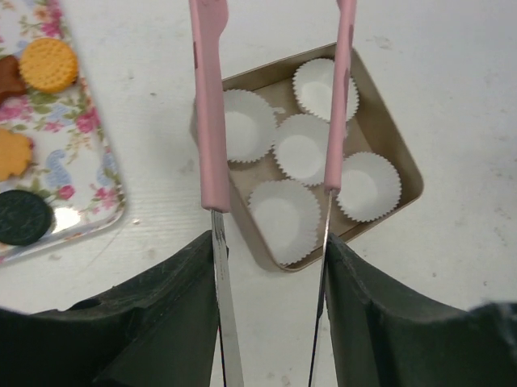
Question: To shove the cookies toward the middle of the image, which side of it do you press on, left or right?
Answer: left

Question: Suppose I mirror this picture across its horizontal axis. Would the cookies then appear on the left or right?
Answer: left

Question: If the floral tray at column 73, row 137 were pushed sideways toward the image's nearest edge, would it go left or right?
Answer: left

